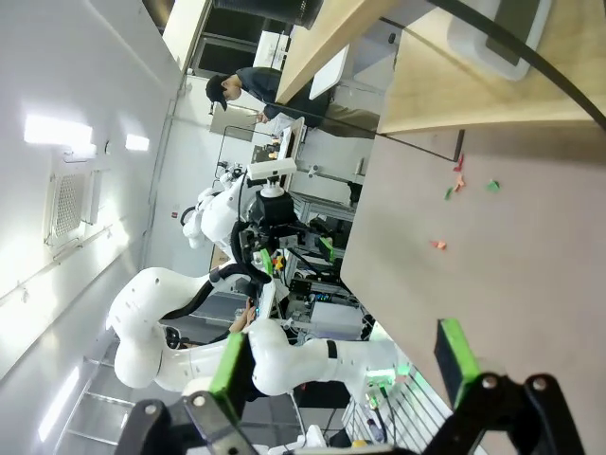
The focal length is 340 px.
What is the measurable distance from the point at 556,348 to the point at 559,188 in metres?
0.199

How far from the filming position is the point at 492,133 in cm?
48.2

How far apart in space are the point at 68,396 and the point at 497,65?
3.703 meters

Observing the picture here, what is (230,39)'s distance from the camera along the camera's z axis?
4.999 meters

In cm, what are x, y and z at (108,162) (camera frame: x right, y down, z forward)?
(-206.9, -76.1, 314.8)

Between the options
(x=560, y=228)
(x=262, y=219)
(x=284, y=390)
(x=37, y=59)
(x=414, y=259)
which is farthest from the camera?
(x=37, y=59)

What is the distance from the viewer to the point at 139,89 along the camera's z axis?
3461 mm

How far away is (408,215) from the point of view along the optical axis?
2.321 feet

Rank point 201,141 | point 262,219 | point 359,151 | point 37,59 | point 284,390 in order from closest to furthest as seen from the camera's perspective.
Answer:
point 262,219, point 284,390, point 37,59, point 359,151, point 201,141

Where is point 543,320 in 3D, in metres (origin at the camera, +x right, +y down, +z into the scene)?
(0.294, 0.106, 0.338)

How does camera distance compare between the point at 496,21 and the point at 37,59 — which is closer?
the point at 496,21

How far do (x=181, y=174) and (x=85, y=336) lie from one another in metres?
3.116

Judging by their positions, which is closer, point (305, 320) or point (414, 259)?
point (414, 259)

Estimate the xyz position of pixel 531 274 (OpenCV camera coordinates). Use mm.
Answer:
(296, 52, 373)

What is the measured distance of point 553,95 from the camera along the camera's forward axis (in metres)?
0.208

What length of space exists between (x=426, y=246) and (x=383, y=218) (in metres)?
0.210

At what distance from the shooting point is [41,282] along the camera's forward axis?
2.052 m

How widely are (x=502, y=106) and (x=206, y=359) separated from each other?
75.1 centimetres

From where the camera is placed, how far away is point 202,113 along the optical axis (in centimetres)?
522.0

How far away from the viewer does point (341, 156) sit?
3.662m

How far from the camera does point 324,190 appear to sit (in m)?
3.389

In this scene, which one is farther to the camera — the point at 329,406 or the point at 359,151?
the point at 359,151

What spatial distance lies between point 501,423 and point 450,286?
49.4cm
